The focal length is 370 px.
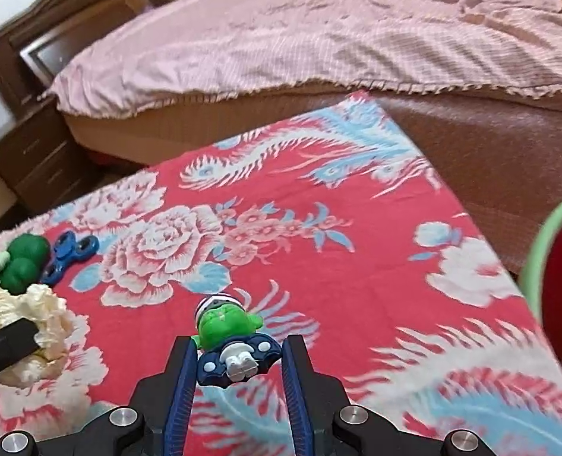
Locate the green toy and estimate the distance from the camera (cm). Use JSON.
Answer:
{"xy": [15, 264], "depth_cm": 30.0}

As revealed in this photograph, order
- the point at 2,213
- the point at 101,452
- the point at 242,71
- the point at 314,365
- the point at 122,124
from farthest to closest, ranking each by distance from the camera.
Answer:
the point at 2,213 → the point at 122,124 → the point at 242,71 → the point at 314,365 → the point at 101,452

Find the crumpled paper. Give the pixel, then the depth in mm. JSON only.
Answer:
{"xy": [12, 314], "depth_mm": 149}

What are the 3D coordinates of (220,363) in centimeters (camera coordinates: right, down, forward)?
(-1.9, 4.4, 11.3)

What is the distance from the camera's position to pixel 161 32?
4.579 ft

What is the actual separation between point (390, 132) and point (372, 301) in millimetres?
182

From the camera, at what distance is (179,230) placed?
0.989 feet

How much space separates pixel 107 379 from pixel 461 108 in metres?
0.593

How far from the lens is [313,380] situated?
0.290 ft

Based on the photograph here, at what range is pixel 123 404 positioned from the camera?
194 mm

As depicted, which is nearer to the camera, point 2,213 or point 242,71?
point 242,71

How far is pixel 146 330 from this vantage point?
23.4 cm

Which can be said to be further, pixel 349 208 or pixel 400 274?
pixel 349 208

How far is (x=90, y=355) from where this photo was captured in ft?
0.750

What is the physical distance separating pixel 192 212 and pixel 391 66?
48.1 cm

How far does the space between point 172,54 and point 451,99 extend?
853 mm

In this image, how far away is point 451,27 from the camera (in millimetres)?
568

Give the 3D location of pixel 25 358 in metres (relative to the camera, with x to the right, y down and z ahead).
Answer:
(-0.128, 0.065, 0.145)

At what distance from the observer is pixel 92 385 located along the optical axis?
210 mm
